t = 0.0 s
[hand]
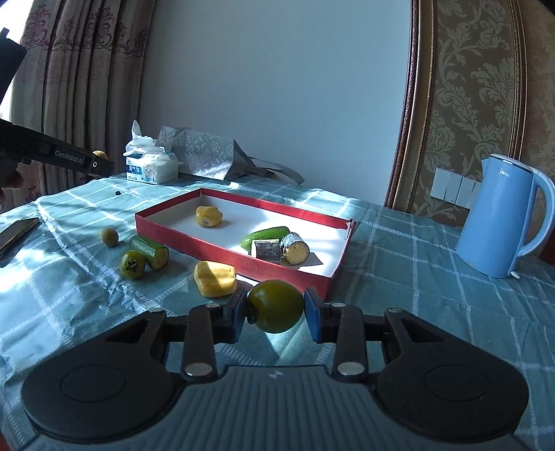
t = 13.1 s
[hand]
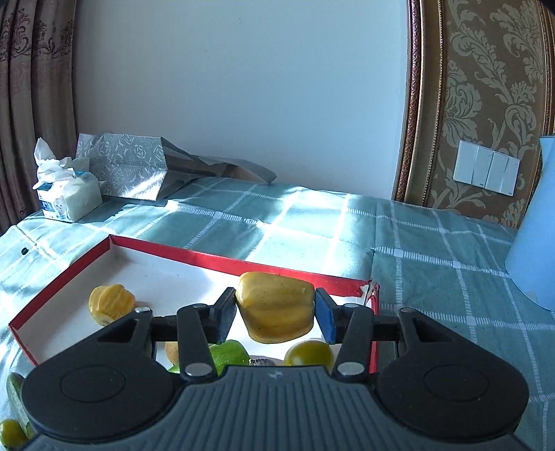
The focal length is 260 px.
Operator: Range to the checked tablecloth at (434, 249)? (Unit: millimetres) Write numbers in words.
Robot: three hundred twenty-four millimetres
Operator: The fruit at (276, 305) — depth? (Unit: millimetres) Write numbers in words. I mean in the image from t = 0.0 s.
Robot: one hundred twenty-eight millimetres
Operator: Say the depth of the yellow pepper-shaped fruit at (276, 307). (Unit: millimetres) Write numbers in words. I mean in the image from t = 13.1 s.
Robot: one hundred nineteen millimetres
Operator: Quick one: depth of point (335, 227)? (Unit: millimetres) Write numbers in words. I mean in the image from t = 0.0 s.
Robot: four hundred forty-five millimetres
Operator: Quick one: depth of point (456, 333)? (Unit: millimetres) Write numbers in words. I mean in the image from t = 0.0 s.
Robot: two hundred forty millimetres
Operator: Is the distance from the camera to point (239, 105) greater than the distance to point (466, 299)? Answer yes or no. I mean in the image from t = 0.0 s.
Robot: yes
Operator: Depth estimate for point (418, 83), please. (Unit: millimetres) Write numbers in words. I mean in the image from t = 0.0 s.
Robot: five hundred sixty-two millimetres
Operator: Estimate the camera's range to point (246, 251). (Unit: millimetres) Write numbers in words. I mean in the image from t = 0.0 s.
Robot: three hundred seventy millimetres
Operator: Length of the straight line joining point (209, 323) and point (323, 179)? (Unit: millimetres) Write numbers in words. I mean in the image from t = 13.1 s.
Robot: five hundred eighty-seven millimetres
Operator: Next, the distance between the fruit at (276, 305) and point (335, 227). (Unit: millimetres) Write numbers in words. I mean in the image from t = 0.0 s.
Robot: three hundred thirty-six millimetres
